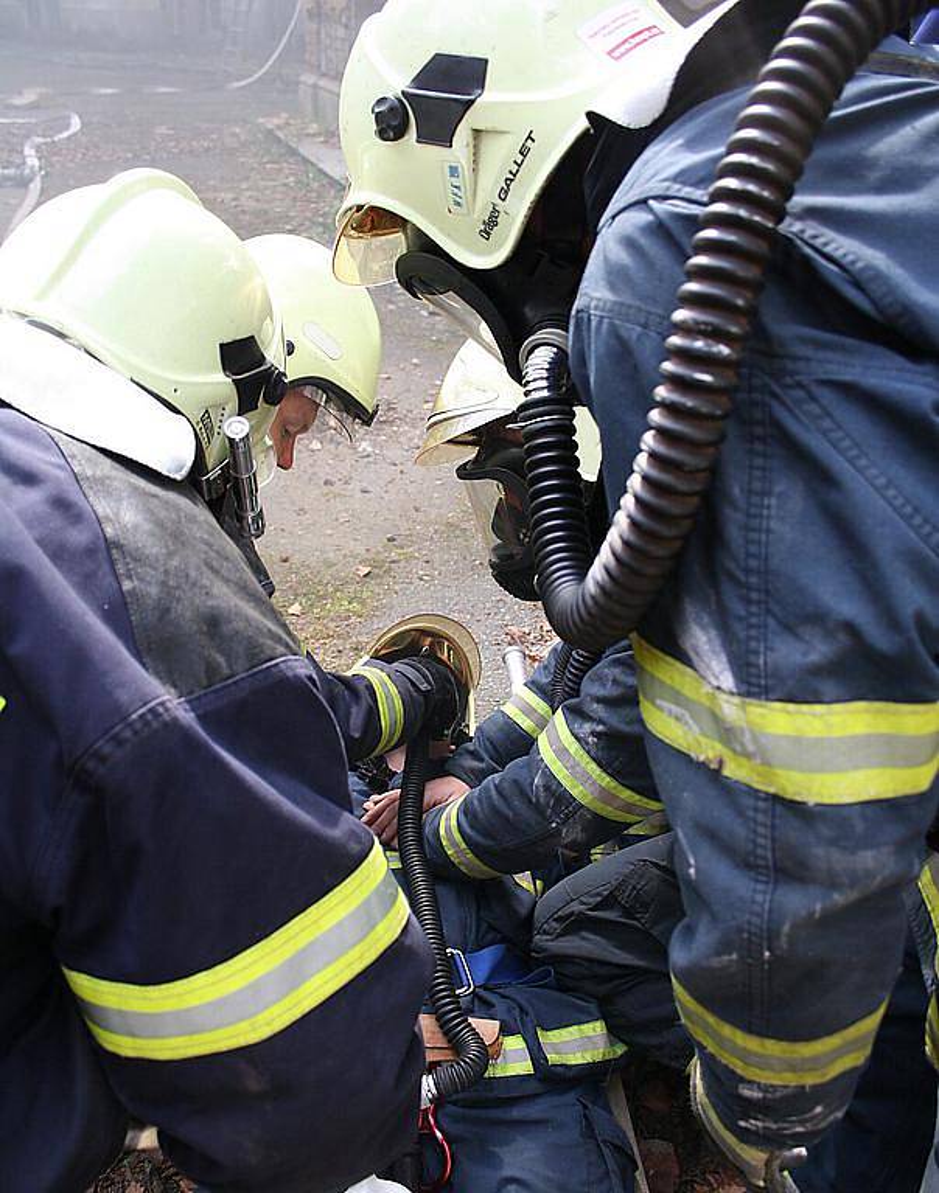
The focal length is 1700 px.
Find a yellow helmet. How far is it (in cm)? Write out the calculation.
Pixel: (322, 328)
Edges: (280, 235), (367, 424)
Apparent span = √((367 − 280)² + (424 − 235)²) = 208 px
Actual span ≈ 29.7 cm
Distance = focal length × actual span / apparent span = 1700 × 29.7 / 208 = 242.7 cm
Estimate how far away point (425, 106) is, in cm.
185.0
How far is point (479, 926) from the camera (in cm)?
218.3
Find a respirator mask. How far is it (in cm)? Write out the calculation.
Pixel: (502, 514)
Edges: (488, 445), (520, 600)
Apparent span = √((520 − 488)² + (600 − 445)²) = 158 px
Actual span ≈ 21.4 cm
Distance = focal length × actual span / apparent span = 1700 × 21.4 / 158 = 230.3 cm
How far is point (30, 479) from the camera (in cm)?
146.0
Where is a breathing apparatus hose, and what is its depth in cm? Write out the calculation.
Pixel: (432, 931)
Edges: (408, 747), (460, 1092)
Apparent span = √((460 − 408)² + (1092 − 747)²) = 349 px
Actual span ≈ 43.2 cm
Distance = focal length × actual span / apparent span = 1700 × 43.2 / 349 = 210.4 cm
